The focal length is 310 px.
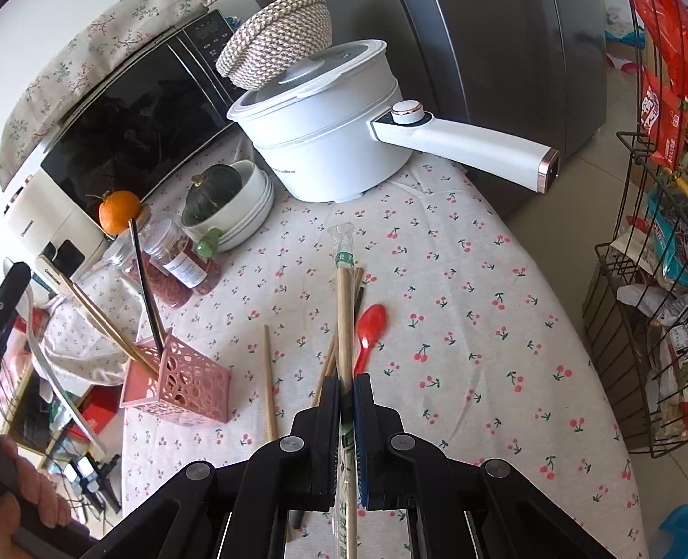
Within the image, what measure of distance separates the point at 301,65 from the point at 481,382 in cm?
41.2

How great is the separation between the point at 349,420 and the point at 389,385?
14.8cm

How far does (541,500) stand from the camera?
45mm

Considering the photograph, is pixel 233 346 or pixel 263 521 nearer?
pixel 263 521

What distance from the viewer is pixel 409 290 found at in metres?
0.299

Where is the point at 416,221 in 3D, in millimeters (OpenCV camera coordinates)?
(85, -70, 348)

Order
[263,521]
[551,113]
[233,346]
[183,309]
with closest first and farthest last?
[263,521], [233,346], [183,309], [551,113]

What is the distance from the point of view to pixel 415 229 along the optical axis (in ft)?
1.123

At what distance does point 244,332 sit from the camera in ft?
1.160

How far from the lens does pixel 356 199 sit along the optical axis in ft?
1.356

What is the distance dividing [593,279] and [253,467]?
20.20 inches

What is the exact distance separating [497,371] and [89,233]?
0.809 m

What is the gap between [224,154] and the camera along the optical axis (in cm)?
58.5

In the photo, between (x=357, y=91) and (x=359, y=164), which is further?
(x=359, y=164)

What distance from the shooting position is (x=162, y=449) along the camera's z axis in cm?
29.7

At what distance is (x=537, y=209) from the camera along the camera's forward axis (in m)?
0.630

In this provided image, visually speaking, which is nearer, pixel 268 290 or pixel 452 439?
pixel 452 439

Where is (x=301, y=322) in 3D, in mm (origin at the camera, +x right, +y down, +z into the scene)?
(-46, 47, 329)

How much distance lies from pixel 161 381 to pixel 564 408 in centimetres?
33.5

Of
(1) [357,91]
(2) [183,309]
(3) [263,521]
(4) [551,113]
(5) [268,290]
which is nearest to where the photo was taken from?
(3) [263,521]

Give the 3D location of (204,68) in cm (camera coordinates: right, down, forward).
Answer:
(-25.4, -39.6, 41.9)

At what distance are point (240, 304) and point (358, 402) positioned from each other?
320 mm

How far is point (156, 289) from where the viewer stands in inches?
15.72
